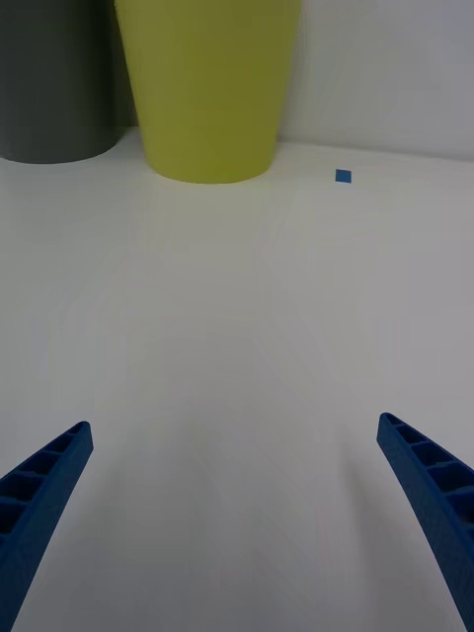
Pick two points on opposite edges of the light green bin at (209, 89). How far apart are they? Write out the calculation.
Real span ≈ 16.4 cm
Edge pixels: (132, 91), (285, 91)
Span in pixels = 285 - 132 = 153 px
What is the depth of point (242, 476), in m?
0.190
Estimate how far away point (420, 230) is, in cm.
38.4
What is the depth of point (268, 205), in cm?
40.5
